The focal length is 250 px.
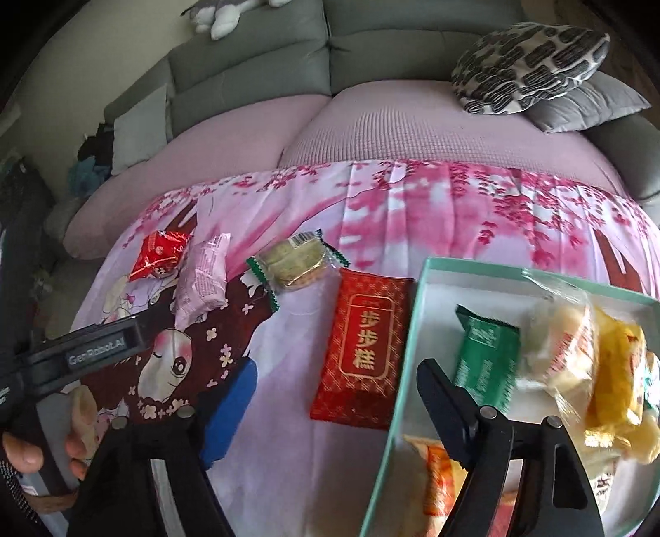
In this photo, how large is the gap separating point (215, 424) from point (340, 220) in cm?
22.6

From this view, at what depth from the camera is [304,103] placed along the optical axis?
0.64m

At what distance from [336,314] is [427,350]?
71 mm

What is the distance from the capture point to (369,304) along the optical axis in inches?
7.26

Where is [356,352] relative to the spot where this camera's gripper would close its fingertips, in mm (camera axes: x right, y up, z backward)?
(14, -5, -40)

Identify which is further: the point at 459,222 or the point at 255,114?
the point at 255,114

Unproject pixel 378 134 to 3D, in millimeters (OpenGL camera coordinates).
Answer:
(72, 259, -358)

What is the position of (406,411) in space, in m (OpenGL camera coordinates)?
(0.047, -0.078, -0.148)

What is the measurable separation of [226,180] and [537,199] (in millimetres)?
470

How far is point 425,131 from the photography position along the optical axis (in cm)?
33.6

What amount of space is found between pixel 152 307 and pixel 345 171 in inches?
11.83

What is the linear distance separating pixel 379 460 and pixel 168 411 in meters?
0.19

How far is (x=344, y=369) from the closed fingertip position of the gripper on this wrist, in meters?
0.04

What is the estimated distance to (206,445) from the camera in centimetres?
6.3

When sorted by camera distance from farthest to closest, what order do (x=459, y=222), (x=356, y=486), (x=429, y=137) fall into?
(x=429, y=137) > (x=459, y=222) > (x=356, y=486)

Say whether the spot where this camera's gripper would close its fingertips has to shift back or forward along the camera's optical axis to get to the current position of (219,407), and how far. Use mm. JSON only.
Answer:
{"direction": "back", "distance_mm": 51}

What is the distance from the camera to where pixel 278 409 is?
0.17m

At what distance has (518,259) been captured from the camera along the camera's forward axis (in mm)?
191

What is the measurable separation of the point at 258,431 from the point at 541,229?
330 millimetres

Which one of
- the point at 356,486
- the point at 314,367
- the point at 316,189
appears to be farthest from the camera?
the point at 316,189

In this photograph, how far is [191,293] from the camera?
20.2 centimetres

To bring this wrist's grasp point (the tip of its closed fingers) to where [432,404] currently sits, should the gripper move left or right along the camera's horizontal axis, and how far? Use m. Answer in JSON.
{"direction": "right", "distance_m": 0.039}

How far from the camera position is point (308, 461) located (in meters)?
0.14

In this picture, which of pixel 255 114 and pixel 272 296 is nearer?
pixel 272 296

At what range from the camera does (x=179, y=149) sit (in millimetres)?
626

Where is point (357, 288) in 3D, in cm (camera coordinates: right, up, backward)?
(1.7, 0.2, -19.2)

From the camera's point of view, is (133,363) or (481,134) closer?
(133,363)
